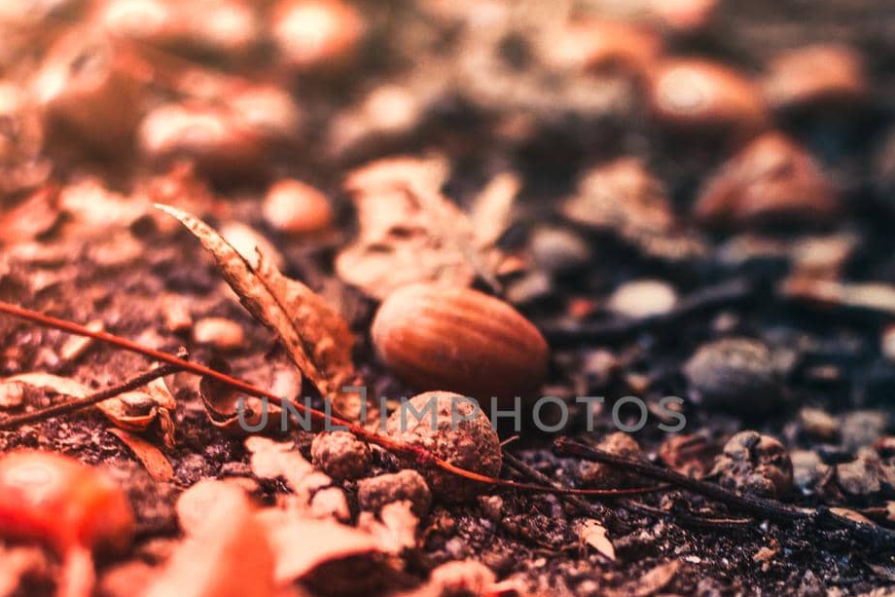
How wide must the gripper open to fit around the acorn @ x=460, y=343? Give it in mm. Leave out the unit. 14
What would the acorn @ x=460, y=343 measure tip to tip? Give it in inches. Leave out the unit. 1.0
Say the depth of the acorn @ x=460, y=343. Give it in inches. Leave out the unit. 5.7
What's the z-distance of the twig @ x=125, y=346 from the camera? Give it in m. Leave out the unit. 0.139
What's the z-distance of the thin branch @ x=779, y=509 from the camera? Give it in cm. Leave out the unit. 14.0
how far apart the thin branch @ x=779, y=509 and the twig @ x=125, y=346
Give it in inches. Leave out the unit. 3.5
